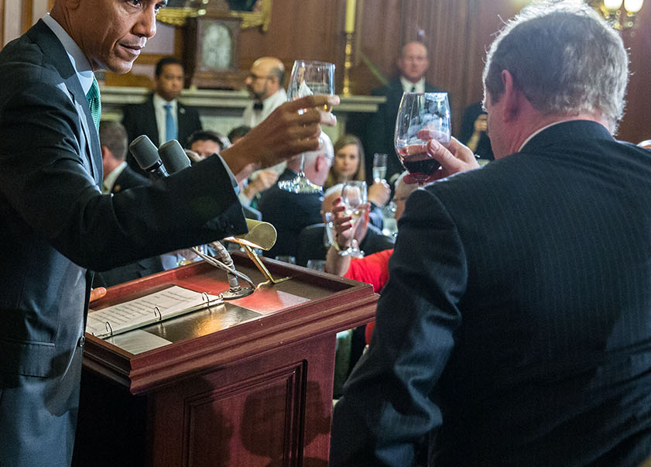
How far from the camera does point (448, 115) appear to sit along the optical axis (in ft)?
7.05

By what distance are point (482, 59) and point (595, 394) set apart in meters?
9.16

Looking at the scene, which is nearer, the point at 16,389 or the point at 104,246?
the point at 104,246

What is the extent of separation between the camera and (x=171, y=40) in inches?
380

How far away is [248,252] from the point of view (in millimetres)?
2719

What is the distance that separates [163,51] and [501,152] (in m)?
8.03

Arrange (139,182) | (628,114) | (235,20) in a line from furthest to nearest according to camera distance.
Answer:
(628,114)
(235,20)
(139,182)

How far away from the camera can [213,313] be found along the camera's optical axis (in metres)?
2.41

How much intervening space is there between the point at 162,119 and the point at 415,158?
7112 mm

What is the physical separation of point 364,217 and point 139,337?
221 centimetres

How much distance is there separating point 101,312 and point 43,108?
0.76 meters

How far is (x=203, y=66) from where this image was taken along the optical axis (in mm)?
9523

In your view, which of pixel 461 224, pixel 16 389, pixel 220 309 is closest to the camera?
pixel 461 224

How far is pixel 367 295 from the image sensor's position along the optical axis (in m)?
2.42

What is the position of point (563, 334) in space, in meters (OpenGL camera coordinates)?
(0.33, -0.14, -1.68)

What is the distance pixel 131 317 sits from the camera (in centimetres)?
246

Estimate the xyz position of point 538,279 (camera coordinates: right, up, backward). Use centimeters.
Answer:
(30, -6, -167)

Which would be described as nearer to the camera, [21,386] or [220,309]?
[21,386]

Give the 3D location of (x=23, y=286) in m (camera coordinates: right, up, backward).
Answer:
(-0.52, -0.09, -1.99)

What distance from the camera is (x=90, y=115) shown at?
2.11 meters

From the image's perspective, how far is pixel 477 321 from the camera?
1704 millimetres

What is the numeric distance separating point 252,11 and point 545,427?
8498 millimetres
